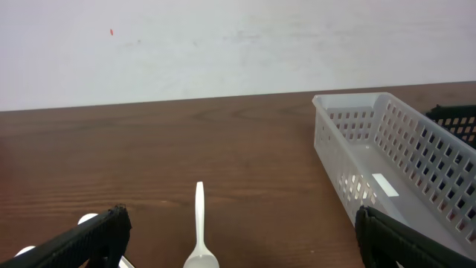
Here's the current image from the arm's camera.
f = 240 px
In the wrist camera, up or down from the end effector centerline, how far is the spoon located at (x=200, y=240)?
[a] 15.4 centimetres down
[b] 15.4 centimetres up
[a] 15.4 centimetres down

Looking down the gripper's axis, how far ahead of the tips is the spoon located at (x=200, y=240)?
[a] 25.1 centimetres
[b] 12.1 centimetres
[c] 17.4 centimetres
[d] 36.2 centimetres
[b] 12.1 centimetres

hmm, the spoon located at (x=200, y=240)... left of my hand or right?
[a] right
[b] left
[b] left

How far left or right should I steer the arm to line up with the white basket located at (x=387, y=164)?
[a] 22.7 centimetres to the right
[b] 22.7 centimetres to the left
[a] 22.7 centimetres to the right

